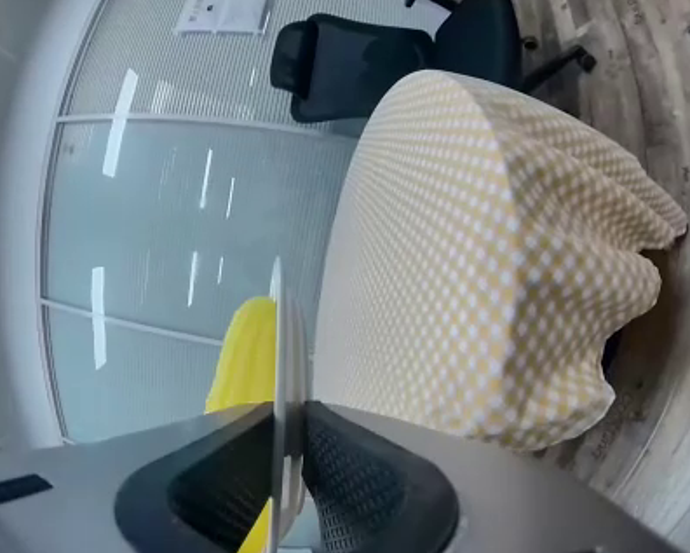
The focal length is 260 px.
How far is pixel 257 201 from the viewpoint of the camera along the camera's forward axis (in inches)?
47.48

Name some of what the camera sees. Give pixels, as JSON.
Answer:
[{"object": "corn", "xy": [239, 351]}, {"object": "plate", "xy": [281, 355]}]

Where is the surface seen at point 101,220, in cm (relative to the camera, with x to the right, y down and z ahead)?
(-129.4, -31.0, 103.2)

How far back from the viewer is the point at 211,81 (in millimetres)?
1058

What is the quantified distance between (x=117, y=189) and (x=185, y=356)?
1.00m

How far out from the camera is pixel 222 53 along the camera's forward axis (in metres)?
1.04

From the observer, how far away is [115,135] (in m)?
0.98

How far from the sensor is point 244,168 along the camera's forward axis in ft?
3.83

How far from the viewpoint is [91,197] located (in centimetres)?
99.8

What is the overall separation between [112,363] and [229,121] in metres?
1.55

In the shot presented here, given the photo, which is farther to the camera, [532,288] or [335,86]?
[335,86]

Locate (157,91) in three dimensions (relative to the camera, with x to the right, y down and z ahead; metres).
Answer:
(-0.949, -1.007, 0.998)

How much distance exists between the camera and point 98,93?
905mm

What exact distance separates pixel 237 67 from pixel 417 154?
127.6 cm

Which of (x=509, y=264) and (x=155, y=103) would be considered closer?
(x=509, y=264)

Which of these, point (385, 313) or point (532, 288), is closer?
point (532, 288)

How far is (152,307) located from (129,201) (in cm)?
59.2

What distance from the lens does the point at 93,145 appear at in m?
0.95
